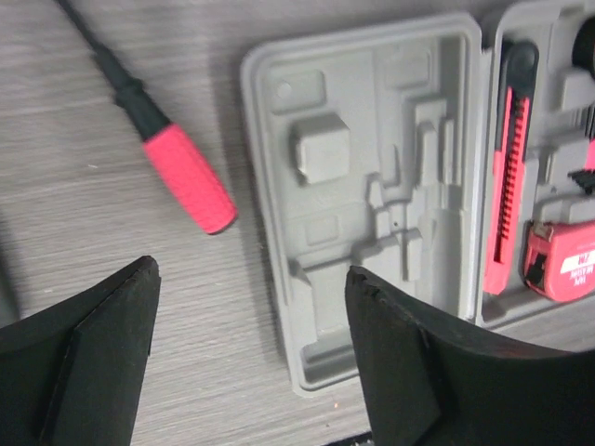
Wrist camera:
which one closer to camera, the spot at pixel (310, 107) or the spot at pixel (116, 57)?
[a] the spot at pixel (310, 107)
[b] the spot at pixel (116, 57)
b
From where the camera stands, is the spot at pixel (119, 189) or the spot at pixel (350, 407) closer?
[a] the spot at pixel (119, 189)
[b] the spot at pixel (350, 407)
a
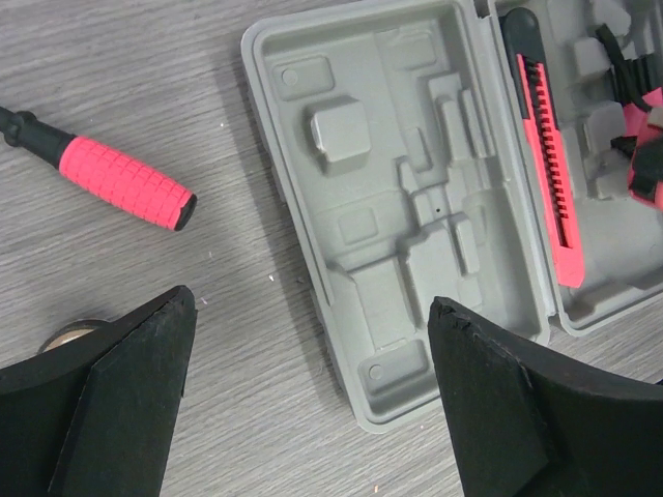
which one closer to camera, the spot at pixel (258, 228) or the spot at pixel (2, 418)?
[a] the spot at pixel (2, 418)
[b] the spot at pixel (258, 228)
a
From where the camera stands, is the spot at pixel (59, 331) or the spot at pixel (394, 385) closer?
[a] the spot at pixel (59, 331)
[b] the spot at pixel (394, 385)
a
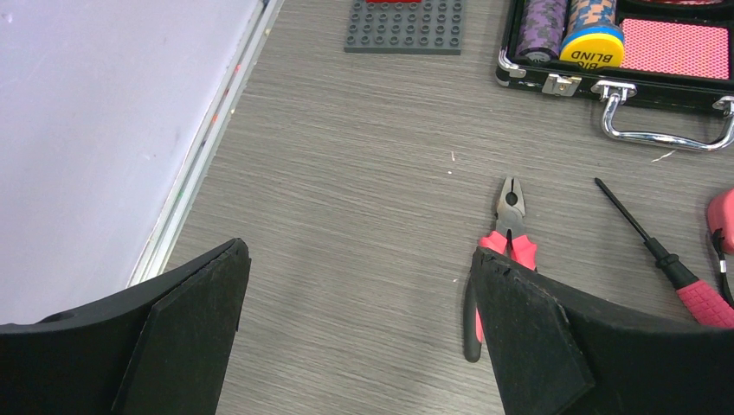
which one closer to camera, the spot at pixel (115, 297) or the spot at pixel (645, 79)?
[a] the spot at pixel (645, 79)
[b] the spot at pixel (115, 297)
b
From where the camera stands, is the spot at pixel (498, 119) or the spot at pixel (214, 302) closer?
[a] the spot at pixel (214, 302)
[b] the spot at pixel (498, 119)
a
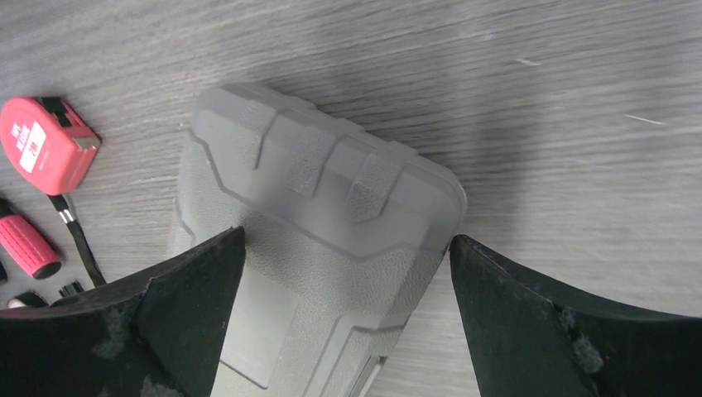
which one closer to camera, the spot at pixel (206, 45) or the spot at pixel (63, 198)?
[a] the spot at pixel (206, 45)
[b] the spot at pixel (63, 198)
a
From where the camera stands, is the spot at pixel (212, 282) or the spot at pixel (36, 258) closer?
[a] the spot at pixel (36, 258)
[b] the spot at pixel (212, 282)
b
